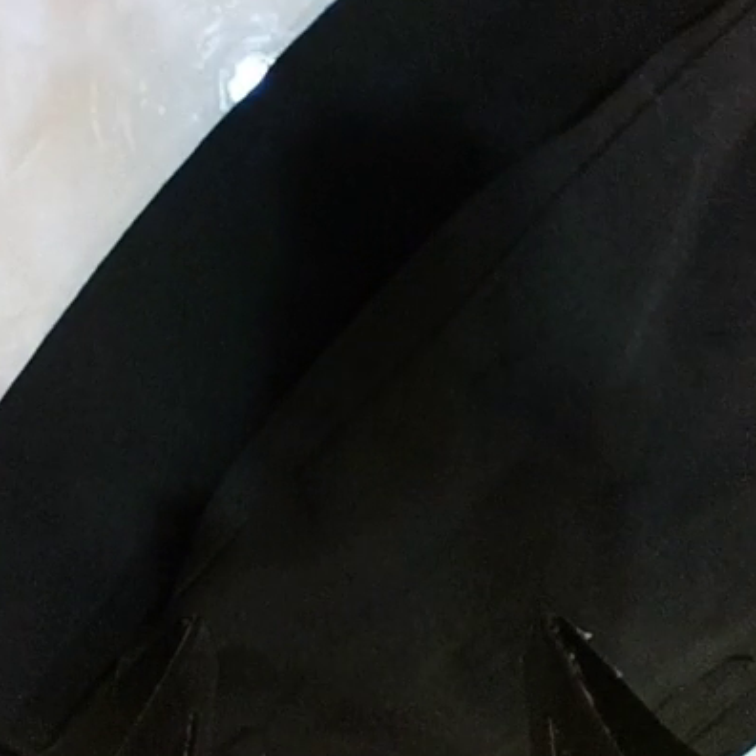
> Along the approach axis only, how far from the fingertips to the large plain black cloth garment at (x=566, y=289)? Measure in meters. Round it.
0.06m
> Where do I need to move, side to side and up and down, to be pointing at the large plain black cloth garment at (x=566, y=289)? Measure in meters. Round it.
Right by 0.04m / up by 0.04m
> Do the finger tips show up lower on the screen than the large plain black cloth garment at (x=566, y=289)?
Yes
